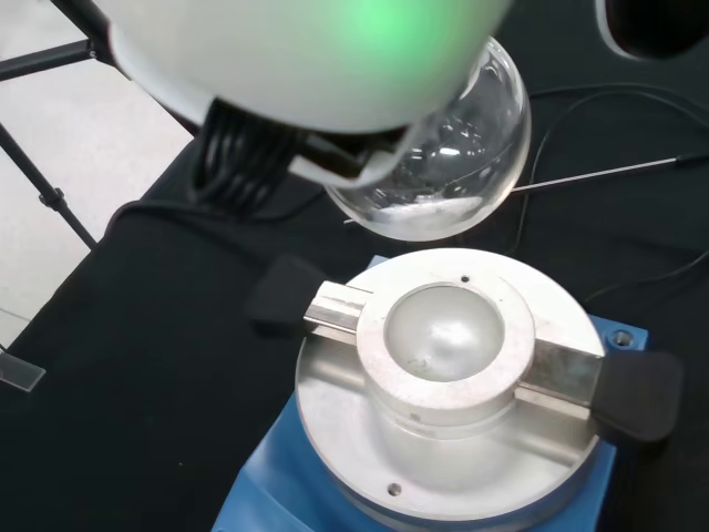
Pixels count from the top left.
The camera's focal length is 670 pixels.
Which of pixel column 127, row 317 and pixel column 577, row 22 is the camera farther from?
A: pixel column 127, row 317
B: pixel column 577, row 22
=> B
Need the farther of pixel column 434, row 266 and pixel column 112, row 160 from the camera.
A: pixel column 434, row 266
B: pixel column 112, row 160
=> B
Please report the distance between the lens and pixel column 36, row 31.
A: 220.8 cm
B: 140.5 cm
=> A
